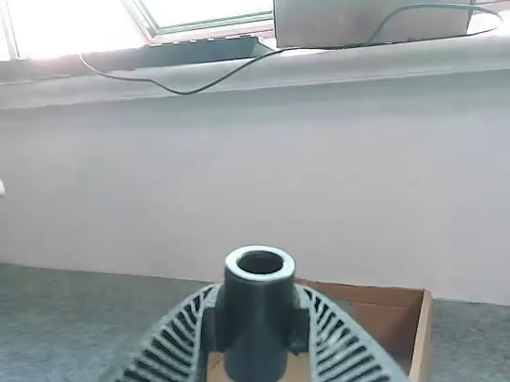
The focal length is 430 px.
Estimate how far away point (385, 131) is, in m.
0.423
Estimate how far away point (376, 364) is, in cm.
9.2
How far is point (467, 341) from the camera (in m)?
0.405
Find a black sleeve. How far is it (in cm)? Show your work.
Position in the image: (257, 310)
Edges: (215, 308), (294, 324)
Size in the image = √((294 - 215)² + (324 - 308)²) = 81 px
Physical size ≈ 2.2 cm
Distance = focal length × physical size / size in the image = 430 × 2.2 / 81 = 11.7 cm
